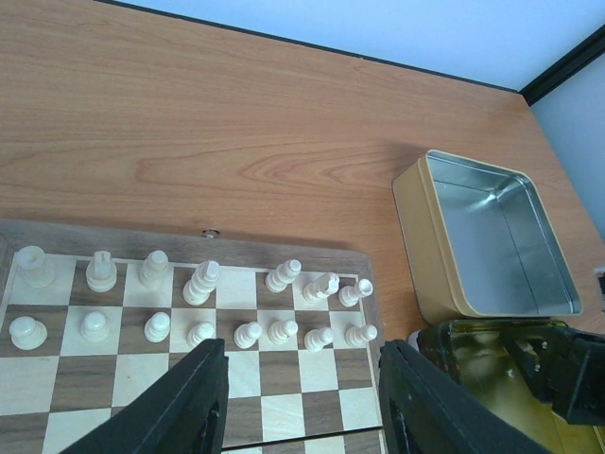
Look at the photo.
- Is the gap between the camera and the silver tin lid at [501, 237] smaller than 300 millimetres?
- nope
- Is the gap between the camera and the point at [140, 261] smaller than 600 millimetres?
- yep
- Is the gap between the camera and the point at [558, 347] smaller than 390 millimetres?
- yep
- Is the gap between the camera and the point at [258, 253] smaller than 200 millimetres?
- nope
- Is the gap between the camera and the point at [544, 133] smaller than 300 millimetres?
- nope
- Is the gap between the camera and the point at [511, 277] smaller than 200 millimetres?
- nope
